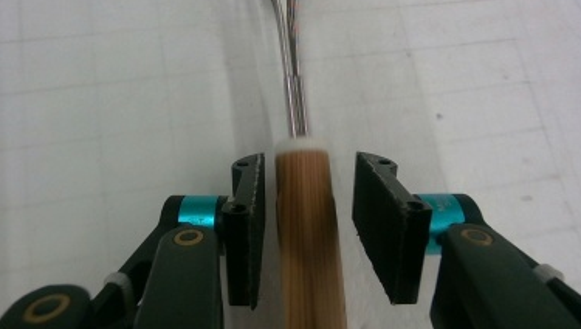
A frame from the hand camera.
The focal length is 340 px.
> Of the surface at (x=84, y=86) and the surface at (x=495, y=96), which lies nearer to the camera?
surface at (x=84, y=86)
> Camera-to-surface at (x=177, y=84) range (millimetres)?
119
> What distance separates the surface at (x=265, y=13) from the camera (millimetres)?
131
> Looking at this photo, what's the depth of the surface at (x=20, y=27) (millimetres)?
115
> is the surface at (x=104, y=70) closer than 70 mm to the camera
No
